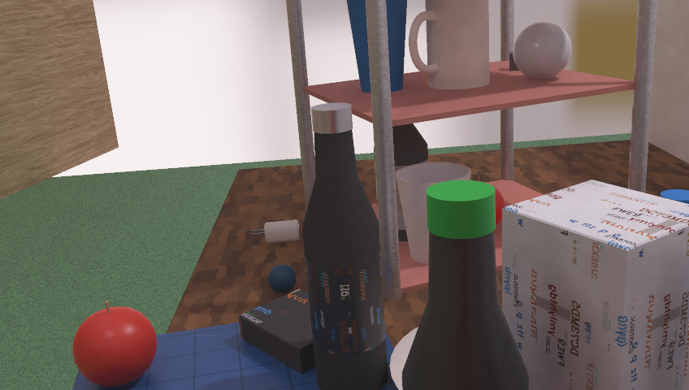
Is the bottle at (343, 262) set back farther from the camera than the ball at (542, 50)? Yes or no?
No.

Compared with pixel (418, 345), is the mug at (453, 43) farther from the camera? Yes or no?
Yes.

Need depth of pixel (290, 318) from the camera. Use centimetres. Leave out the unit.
64.3

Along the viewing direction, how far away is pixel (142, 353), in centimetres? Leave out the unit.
58.5

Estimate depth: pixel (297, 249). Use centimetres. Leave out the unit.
87.2

